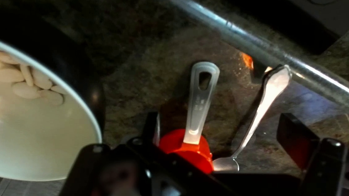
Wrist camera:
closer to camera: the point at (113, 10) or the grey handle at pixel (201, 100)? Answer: The point at (113, 10) is nearer.
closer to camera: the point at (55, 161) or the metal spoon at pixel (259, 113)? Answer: The point at (55, 161) is nearer.
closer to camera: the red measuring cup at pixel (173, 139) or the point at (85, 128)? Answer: The point at (85, 128) is nearer.
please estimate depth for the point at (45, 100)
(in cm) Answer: It's 17.0 cm away.
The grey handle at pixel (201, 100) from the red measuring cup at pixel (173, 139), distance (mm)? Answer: I get 52 mm.
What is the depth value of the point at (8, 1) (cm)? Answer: Close to 14.0 cm.
